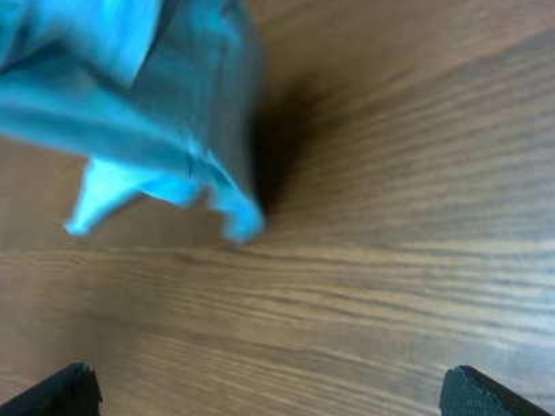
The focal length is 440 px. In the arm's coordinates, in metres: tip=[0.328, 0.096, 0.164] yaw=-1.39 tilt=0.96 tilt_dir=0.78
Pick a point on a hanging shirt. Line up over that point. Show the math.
Hanging shirt: pixel (96, 77)
Spot straight below the gripper: (485, 377)
Gap right in the image ~ -0.119 m
Gap up in the image ~ 0.140 m
Image right, in the arm's axes = (cos(yaw), sin(yaw)) = (cos(-1.39), sin(-1.39)) = (0.180, -0.984)
Image up, in the arm's axes = (-sin(yaw), cos(yaw)) = (0.984, 0.180)
Move = gap right * image right + gap up * image up = -0.119 * (0.180, -0.984) + 0.140 * (0.984, 0.180) = (0.116, 0.142) m
New position = tip + move = (0.328, 0.096) + (0.116, 0.142) = (0.444, 0.238) m
Distance to move = sqrt(0.116**2 + 0.142**2) = 0.183 m
Lined up to begin with (within 0.02 m)? 0.183 >= 0.02, so no
